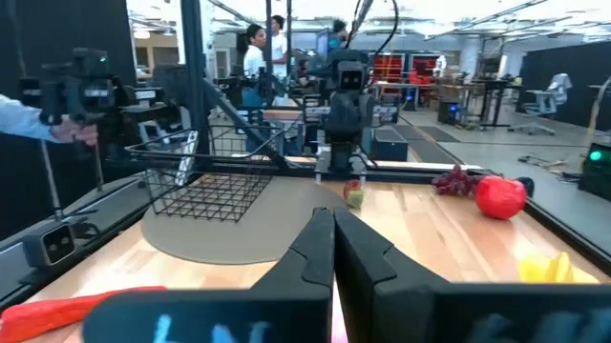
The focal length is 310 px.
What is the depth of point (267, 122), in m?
2.232
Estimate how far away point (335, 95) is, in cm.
59.8
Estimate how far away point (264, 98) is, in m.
2.382
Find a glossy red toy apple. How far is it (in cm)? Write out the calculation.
Location: (499, 191)
Endpoints: (496, 217), (504, 179)
Span in the image = √((504 - 496)² + (217 - 179)²) = 39 px
Actual span ≈ 7.1 cm
Distance from the camera = focal length × actual span / span in the image = 310 × 7.1 / 39 = 56.4 cm
